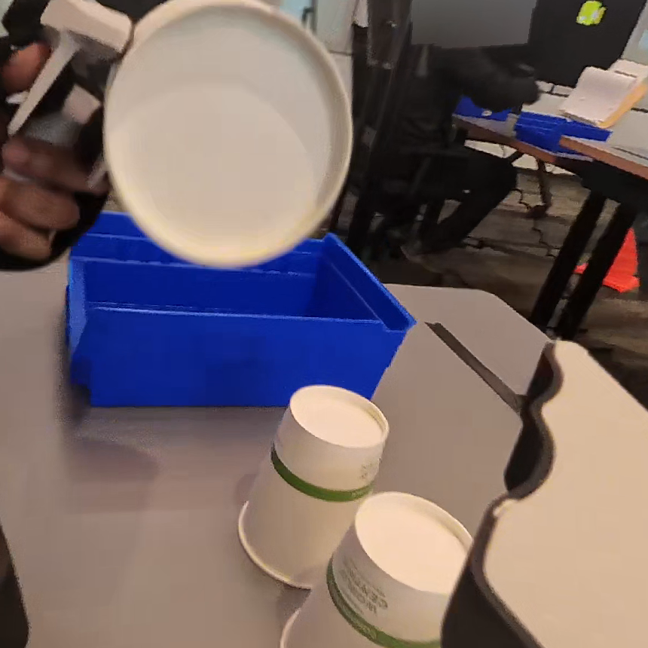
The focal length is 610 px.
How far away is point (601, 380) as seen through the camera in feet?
0.371

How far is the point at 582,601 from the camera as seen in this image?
7.1 centimetres

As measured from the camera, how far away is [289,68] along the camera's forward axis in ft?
0.720

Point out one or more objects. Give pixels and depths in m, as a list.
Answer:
- blue bin (221, 334): 0.485 m
- grey table (143, 538): 0.385 m

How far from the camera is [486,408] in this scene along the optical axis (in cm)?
66.0

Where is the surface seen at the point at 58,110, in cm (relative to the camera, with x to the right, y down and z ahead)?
(-12.7, -9.9, 27.7)

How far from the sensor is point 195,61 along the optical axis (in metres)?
0.212

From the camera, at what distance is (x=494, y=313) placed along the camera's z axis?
2.970 ft

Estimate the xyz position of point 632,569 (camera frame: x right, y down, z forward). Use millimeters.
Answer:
(36, 30, 76)

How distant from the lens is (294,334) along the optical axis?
51.1cm

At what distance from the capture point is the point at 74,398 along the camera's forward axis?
1.610ft
